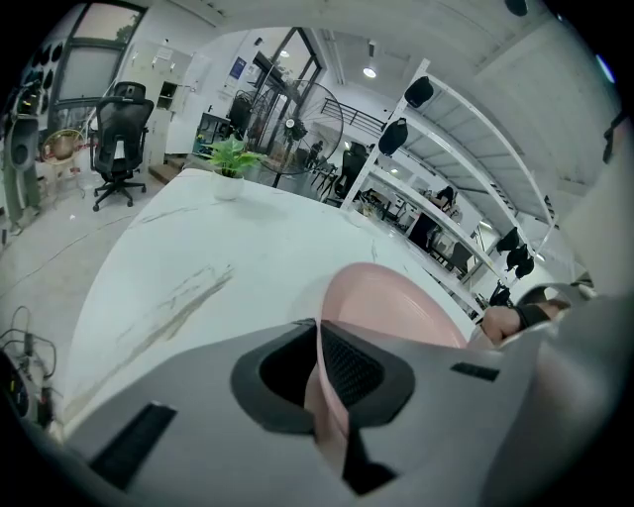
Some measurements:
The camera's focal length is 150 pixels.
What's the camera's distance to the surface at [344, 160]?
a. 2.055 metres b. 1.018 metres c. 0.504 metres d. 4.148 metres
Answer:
a
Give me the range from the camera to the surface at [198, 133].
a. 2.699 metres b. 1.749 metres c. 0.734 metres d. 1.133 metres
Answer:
b
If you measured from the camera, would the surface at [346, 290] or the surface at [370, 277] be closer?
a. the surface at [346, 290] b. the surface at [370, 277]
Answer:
a
